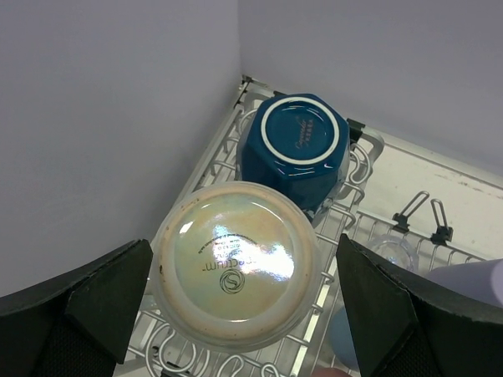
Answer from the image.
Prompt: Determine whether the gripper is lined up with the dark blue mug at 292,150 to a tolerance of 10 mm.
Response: No

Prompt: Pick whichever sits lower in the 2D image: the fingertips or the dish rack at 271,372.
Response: The dish rack at 271,372

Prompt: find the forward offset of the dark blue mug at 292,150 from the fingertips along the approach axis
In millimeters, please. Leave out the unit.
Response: 69

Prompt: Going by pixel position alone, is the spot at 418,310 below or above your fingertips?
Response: Below

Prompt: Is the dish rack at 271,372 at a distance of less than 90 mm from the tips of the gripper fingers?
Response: No

